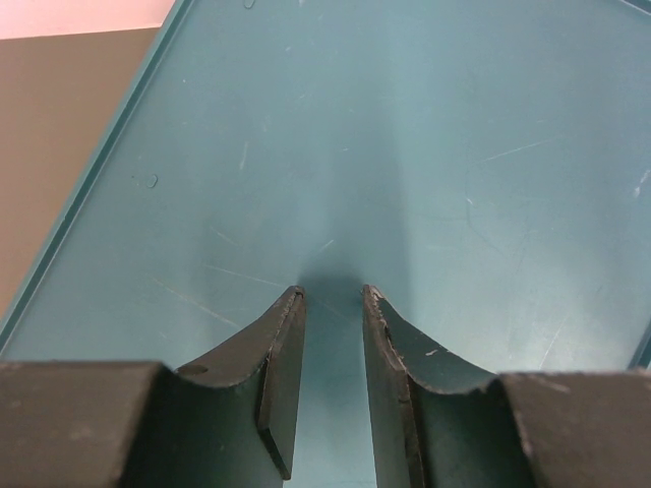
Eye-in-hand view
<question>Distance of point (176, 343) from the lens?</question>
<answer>15.6 cm</answer>
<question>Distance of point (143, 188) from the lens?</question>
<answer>15.8 cm</answer>
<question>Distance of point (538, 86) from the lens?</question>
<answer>15.0 cm</answer>
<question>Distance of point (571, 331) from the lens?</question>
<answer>14.8 cm</answer>
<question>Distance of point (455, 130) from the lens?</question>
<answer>15.2 cm</answer>
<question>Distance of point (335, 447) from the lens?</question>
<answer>15.0 cm</answer>
